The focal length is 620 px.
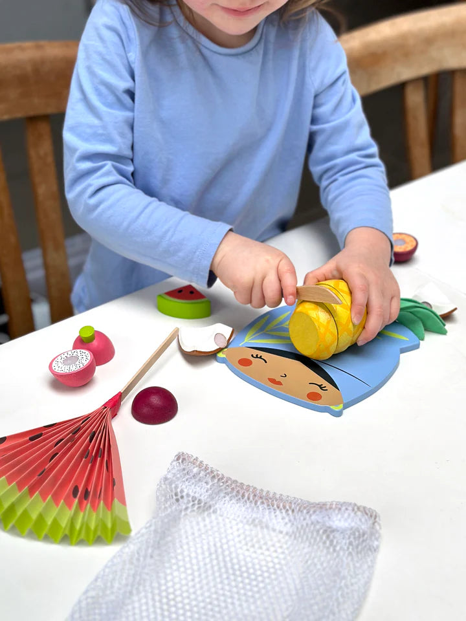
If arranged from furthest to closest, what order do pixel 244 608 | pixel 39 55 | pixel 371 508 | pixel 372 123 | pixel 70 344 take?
pixel 372 123 → pixel 39 55 → pixel 70 344 → pixel 371 508 → pixel 244 608

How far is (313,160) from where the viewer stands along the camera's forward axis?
2.74 feet

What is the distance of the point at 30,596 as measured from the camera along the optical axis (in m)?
0.36

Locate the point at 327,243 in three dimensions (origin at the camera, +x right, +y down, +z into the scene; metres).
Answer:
(0.12, -0.08, 0.75)

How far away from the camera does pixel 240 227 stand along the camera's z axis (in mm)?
870

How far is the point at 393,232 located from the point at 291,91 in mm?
217

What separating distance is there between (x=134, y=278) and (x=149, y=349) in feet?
1.06

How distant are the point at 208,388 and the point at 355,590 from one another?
21 centimetres

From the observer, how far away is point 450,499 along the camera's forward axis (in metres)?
0.44

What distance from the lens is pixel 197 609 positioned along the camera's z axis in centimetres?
35

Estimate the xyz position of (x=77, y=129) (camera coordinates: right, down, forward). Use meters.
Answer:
(-0.17, -0.19, 0.66)

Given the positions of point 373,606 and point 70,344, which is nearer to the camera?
point 373,606

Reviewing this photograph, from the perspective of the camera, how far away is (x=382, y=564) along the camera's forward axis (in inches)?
15.4

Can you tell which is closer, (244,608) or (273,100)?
(244,608)

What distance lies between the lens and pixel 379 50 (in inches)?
36.6

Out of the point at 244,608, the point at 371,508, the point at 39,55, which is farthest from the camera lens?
the point at 39,55

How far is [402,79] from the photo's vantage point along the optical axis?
3.23ft

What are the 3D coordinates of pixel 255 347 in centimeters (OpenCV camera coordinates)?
(2, 3, 57)

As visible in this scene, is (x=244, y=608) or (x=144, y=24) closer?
(x=244, y=608)

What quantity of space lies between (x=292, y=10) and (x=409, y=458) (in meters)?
0.53

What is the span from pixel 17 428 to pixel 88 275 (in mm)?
464

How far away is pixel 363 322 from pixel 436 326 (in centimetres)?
8

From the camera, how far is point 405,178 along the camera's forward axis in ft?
6.95
